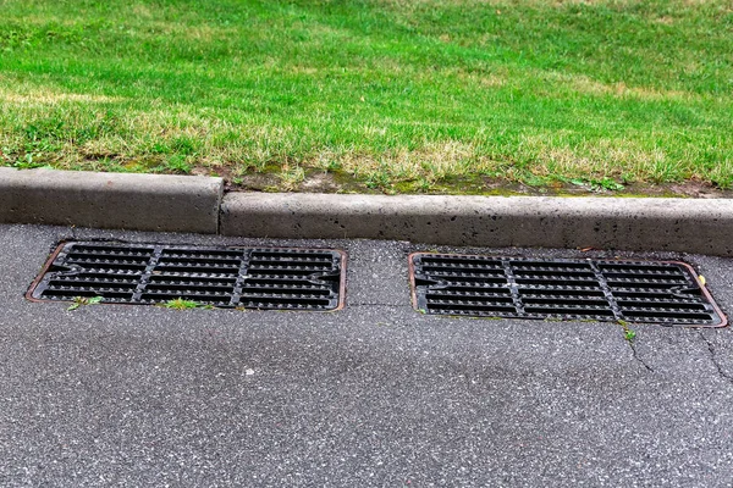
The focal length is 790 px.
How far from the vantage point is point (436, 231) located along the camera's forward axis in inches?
156

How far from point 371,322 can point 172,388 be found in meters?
0.88

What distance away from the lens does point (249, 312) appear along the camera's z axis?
337 centimetres

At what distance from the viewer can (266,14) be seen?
12.1 metres

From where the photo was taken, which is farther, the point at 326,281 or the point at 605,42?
the point at 605,42

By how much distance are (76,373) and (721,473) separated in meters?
2.24

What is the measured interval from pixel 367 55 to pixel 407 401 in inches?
308

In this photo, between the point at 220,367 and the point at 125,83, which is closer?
the point at 220,367

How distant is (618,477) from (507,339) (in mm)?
843

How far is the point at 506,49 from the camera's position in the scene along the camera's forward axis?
11484 mm

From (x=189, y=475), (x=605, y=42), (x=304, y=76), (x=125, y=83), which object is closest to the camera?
(x=189, y=475)

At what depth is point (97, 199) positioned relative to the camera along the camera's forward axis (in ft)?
13.0

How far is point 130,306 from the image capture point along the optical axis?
3385 millimetres

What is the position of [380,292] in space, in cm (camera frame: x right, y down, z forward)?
(6, 22, 357)

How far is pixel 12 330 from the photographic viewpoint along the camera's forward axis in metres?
3.17

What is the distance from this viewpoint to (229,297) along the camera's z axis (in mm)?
3498

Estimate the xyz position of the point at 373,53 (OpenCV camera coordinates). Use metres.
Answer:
(0.09, -2.46, 10.19)

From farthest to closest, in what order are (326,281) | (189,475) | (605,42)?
(605,42)
(326,281)
(189,475)

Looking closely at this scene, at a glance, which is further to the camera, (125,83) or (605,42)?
(605,42)

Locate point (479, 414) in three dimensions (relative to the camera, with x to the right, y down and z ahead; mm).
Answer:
(394, 594, 2766)

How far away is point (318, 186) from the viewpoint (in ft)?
13.8

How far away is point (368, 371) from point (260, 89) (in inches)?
203

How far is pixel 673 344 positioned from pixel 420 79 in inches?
250
